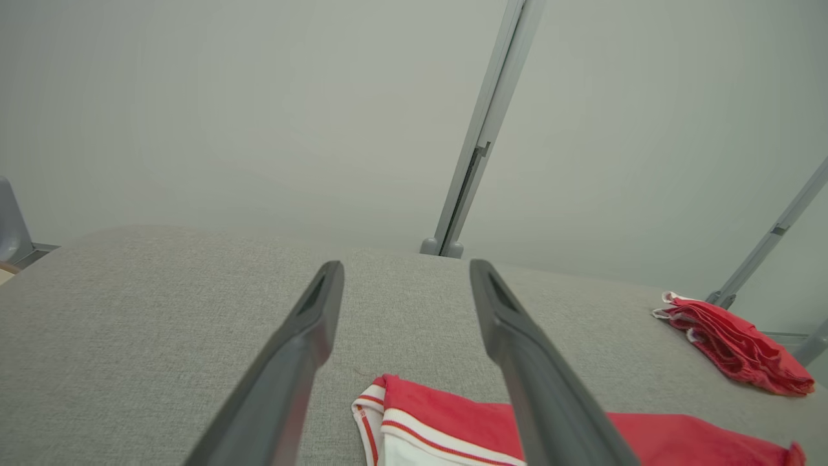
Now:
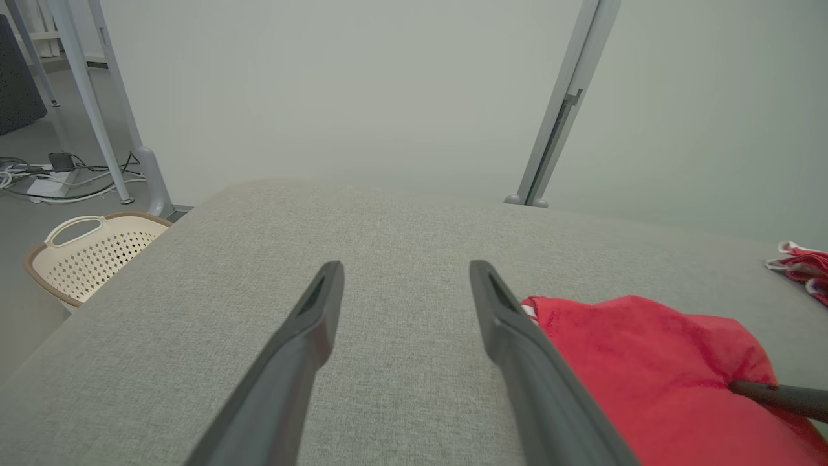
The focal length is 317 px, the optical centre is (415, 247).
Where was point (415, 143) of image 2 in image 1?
[329, 184]
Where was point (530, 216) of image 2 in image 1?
[438, 271]
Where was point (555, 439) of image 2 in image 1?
on the gripper
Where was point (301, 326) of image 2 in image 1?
on the gripper
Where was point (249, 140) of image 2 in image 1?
[132, 172]
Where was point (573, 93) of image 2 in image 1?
[482, 145]
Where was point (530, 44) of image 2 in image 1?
[442, 97]
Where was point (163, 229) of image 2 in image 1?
[9, 275]
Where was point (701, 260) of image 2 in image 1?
[597, 313]
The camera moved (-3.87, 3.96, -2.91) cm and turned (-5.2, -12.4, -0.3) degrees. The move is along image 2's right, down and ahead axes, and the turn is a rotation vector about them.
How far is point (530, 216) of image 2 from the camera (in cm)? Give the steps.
Same point in image 1: (438, 271)
Lens distortion: small
With the camera's turn undone = (438, 271) rotated by (5.2, 12.4, 0.3) degrees = (509, 243)
Disparity in y = 243 - 216 = 27 px
Pixels from centre = 243 - 247 = -4 px
Depth = (focal length · move down - pixels from centre · move ahead) / disparity = (317 · 3.96 - (-4) · (-2.91)) / 27 = (1255.32 - 11.64) / 27 = 1243.68 / 27 = 46.1 cm
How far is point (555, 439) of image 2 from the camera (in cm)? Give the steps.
Same point in image 1: it moves with the camera, so can't triangulate
Depth ≈ 5.5 cm
